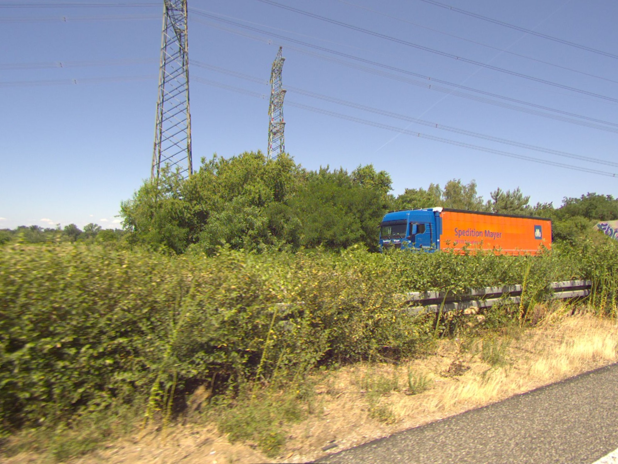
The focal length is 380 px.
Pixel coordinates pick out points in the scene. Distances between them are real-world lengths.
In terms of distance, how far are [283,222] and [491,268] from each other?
24776 millimetres

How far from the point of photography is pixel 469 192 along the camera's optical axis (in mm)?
57668

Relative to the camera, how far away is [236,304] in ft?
11.9

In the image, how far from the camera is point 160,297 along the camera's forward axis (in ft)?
9.74

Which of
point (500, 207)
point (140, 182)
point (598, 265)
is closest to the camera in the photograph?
point (598, 265)

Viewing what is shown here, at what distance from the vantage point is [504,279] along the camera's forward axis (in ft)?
20.2

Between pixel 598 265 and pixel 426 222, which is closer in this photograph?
pixel 598 265

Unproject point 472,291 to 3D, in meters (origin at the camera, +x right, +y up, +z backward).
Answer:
(2.47, -0.87, -5.88)

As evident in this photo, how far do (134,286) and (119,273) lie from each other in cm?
18

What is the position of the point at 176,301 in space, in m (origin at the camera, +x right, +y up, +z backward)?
(-1.23, -0.62, -3.46)

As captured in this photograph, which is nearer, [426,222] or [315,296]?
[315,296]

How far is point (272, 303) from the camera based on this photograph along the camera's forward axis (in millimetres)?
3541

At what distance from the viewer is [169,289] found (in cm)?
328

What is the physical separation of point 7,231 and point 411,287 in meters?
4.63

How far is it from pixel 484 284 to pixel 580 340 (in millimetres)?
1459

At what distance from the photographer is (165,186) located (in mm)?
28297

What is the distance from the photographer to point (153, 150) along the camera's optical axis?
42.0 m

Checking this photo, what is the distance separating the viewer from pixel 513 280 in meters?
6.38

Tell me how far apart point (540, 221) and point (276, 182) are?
21631 millimetres

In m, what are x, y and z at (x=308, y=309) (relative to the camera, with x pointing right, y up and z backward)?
(-0.02, -0.81, -4.15)

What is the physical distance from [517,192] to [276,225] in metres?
36.9

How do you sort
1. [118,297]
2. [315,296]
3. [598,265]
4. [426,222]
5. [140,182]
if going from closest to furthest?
[118,297] < [315,296] < [598,265] < [426,222] < [140,182]

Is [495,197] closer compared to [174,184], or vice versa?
[174,184]
